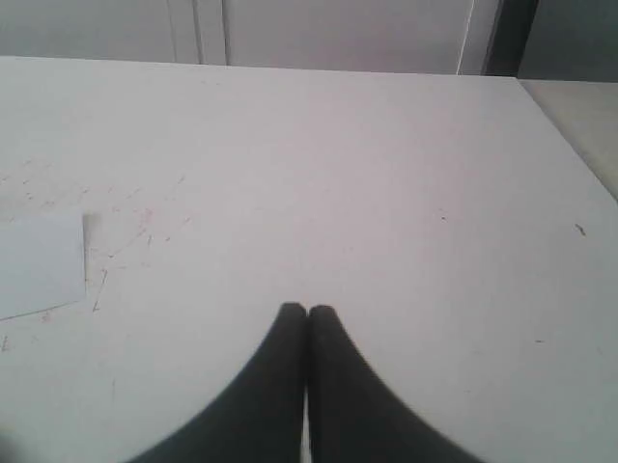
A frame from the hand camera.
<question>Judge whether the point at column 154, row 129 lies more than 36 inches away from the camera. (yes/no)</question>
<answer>no</answer>
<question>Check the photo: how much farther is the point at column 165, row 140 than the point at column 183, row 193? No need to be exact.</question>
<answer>3 inches</answer>
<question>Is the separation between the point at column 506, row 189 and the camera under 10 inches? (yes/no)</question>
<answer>no</answer>
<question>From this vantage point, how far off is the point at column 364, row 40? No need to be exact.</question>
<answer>34 inches</answer>
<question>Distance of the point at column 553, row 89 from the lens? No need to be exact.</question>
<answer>25 inches</answer>
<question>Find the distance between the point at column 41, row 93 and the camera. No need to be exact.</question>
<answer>24 inches</answer>
